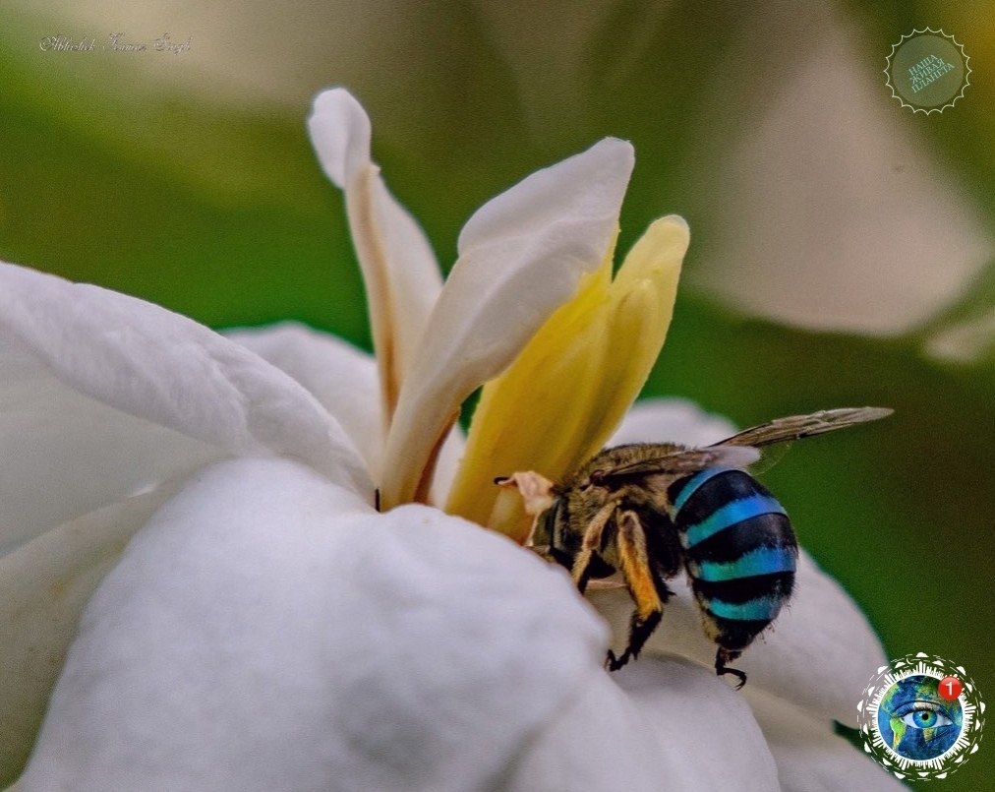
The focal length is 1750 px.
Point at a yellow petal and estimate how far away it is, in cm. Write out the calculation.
Pixel: (571, 378)
Opposite edges: (467, 516), (684, 222)
Span in pixels = √((684 - 467)² + (516 - 222)²) = 365 px
Physical span ≈ 1.4 cm
Distance from the camera = focal length × physical span / span in pixels = 1750 × 1.4 / 365 = 6.7 cm
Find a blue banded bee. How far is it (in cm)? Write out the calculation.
Pixel: (681, 530)
Opposite edges: (532, 539), (891, 410)
Span in pixels = √((891 - 532)² + (539 - 410)²) = 381 px
Physical span ≈ 1.3 cm
Distance from the camera = focal length × physical span / span in pixels = 1750 × 1.3 / 381 = 6.0 cm
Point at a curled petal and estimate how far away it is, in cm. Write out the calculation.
Pixel: (505, 294)
Opposite edges: (383, 491), (610, 139)
Span in pixels = √((610 - 383)² + (491 - 139)²) = 419 px
Physical span ≈ 1.5 cm
Distance from the camera = focal length × physical span / span in pixels = 1750 × 1.5 / 419 = 6.3 cm
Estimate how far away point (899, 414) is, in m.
0.094
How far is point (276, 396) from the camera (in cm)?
5.9
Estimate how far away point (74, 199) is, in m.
0.091
